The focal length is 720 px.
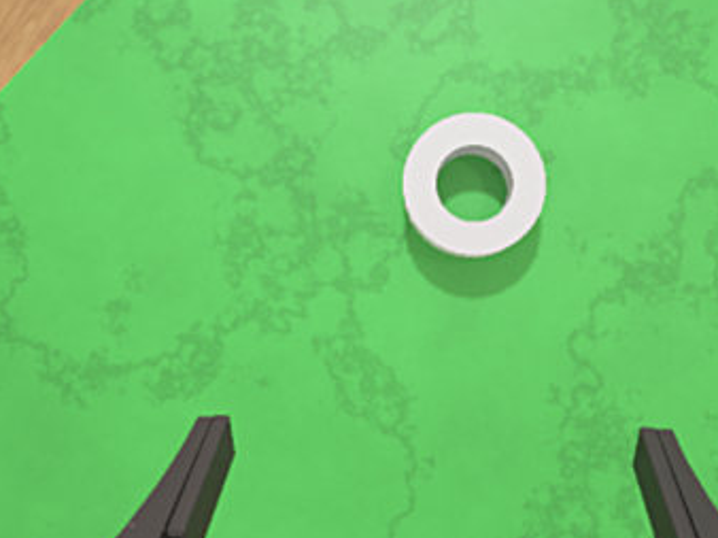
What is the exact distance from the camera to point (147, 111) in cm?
31.9

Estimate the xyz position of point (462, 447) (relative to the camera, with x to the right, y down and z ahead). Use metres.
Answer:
(0.044, 0.075, 0.303)

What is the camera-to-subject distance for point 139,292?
315 mm

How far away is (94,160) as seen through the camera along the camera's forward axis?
1.049 feet

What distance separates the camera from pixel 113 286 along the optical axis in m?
0.316

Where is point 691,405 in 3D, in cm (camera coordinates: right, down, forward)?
(14.2, 5.8, 29.6)

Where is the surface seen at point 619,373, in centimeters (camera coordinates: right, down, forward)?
(11.1, 4.4, 29.9)

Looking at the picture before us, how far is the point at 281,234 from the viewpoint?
31.2 cm

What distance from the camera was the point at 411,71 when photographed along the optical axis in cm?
31.2

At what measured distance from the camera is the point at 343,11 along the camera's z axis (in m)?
0.315

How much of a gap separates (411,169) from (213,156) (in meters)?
0.088

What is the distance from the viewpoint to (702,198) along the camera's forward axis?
300 mm

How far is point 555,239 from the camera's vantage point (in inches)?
11.97
